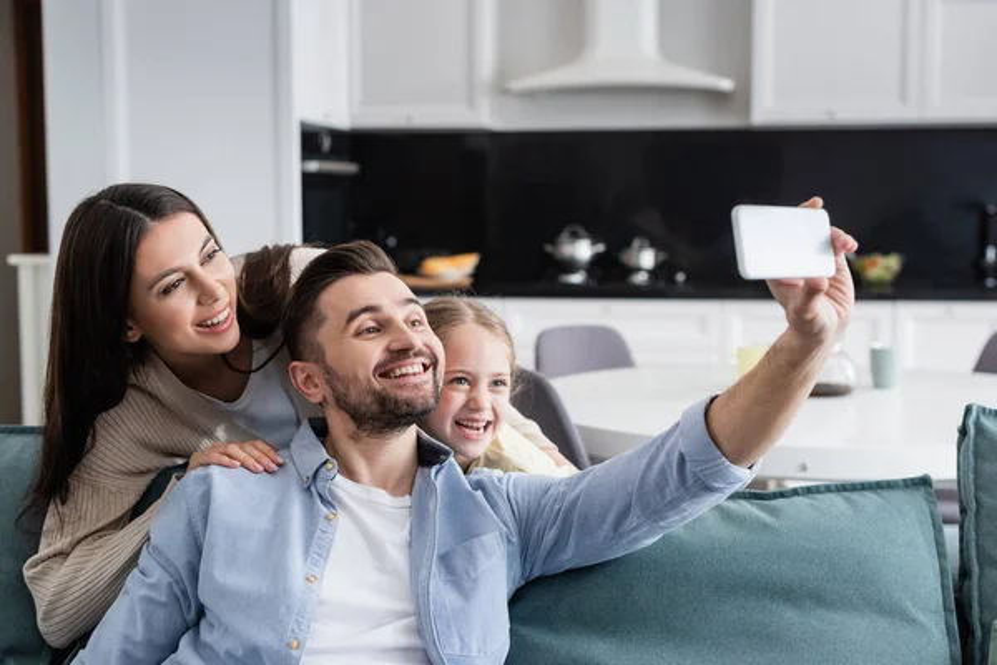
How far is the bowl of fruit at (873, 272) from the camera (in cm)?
575.0
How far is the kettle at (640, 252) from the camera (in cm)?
604.7
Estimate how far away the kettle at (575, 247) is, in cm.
603.1
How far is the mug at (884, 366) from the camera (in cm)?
354.7
